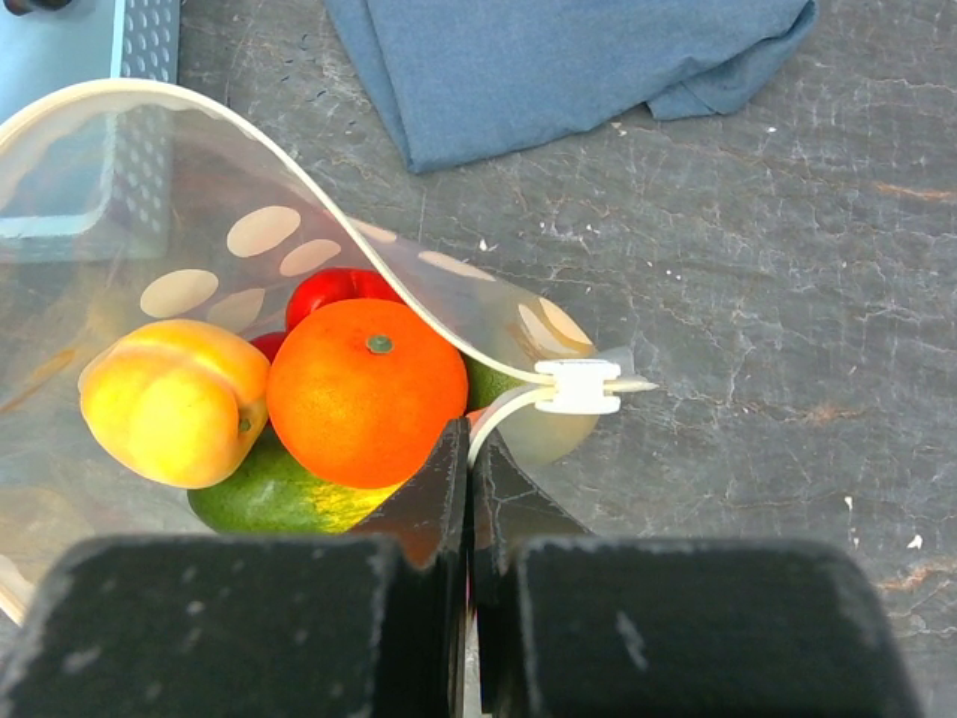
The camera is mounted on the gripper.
<question>If they were exactly equal in size, which would fill more of the frame: the yellow fruit at (172, 401) or the white slider?</question>
<answer>the white slider</answer>
<question>Would the yellow fruit at (172, 401) need a longer hook than the white slider to pull it in to the camera?</question>
<answer>yes</answer>
<question>Sweeping a vertical line from the image's left edge toward its right, would it reach the white slider before the yellow fruit at (172, 401)?</question>
<answer>no</answer>
<question>From the camera's perspective, should a hand pushing the yellow fruit at (172, 401) sideways toward the gripper start on its left or right side?</question>
<answer>left</answer>
